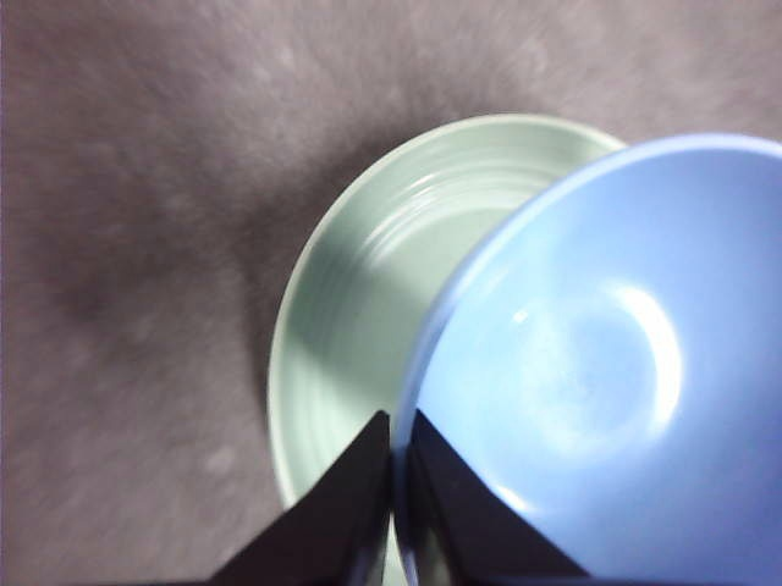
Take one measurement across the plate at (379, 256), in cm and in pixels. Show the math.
Real size: about 14.7 cm
Edges: (268, 419), (527, 116)
Size in the image = sqrt((527 - 268)^2 + (419 - 116)^2) = 399 px
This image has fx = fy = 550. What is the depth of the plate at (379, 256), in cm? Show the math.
Depth = focal length * real size / size in the image = 550 * 14.7 / 399 = 20.3 cm
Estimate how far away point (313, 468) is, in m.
0.187
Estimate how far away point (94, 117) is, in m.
0.193
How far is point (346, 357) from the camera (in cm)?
20.3
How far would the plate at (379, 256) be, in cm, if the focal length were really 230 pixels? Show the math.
Depth = focal length * real size / size in the image = 230 * 14.7 / 399 = 8.5 cm
